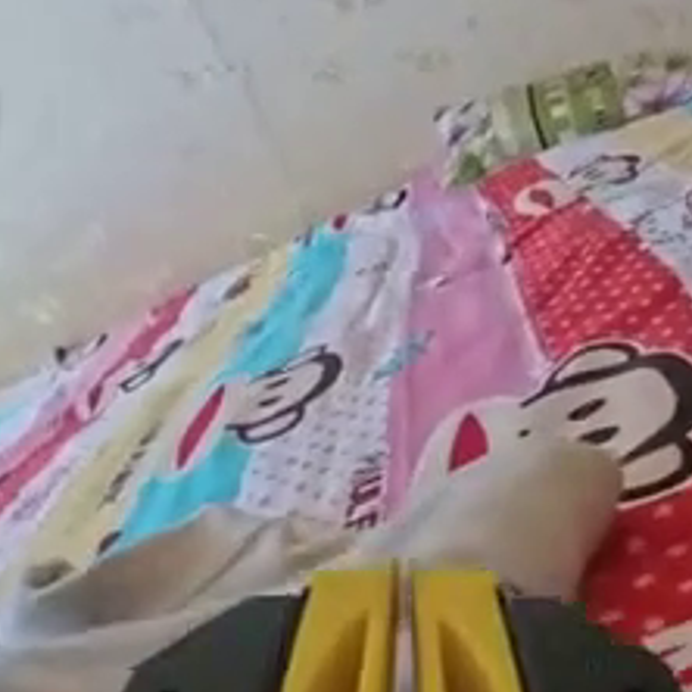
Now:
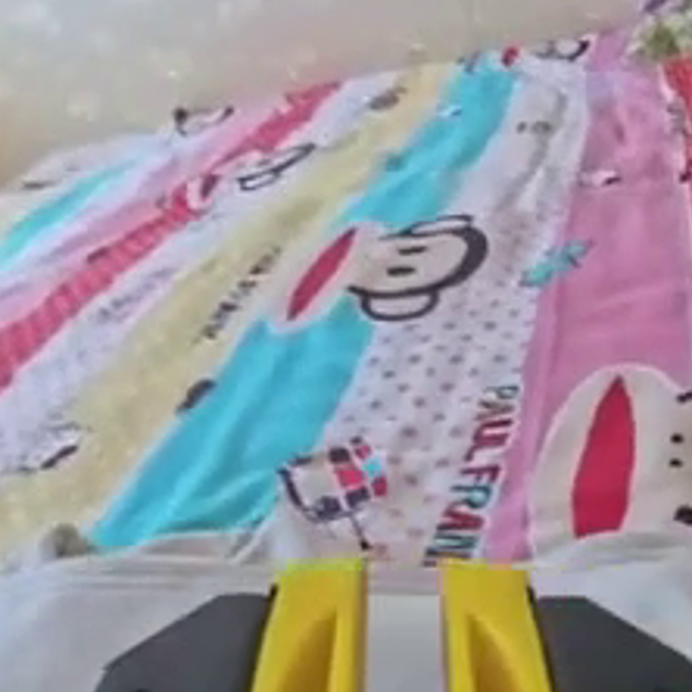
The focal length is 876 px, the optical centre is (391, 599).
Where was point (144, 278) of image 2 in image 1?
[47, 480]
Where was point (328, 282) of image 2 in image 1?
[208, 428]
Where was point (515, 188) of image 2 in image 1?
[360, 314]
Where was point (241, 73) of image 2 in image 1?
[108, 301]
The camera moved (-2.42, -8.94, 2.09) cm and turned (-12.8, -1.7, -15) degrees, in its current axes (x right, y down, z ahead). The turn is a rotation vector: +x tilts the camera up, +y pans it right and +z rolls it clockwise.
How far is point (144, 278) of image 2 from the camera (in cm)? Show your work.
Same point in image 1: (47, 480)
Lens distortion: too large to triangulate
Depth by eye ≈ 81.0 cm
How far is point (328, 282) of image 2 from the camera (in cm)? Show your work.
Same point in image 1: (208, 428)
Lens distortion: too large to triangulate
Depth by eye ≈ 68.3 cm
